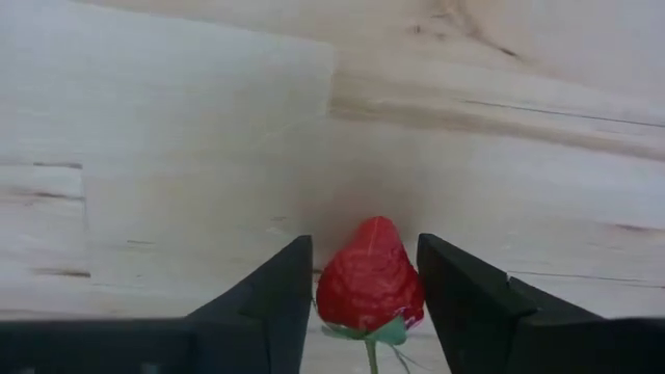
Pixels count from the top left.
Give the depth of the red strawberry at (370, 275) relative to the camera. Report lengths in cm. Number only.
9.2
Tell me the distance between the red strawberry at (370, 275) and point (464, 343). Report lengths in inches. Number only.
1.1
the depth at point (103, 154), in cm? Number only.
9.8
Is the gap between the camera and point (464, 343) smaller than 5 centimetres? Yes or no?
no
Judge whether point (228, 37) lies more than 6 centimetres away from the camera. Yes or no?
yes
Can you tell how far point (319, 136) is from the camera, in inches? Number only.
4.0
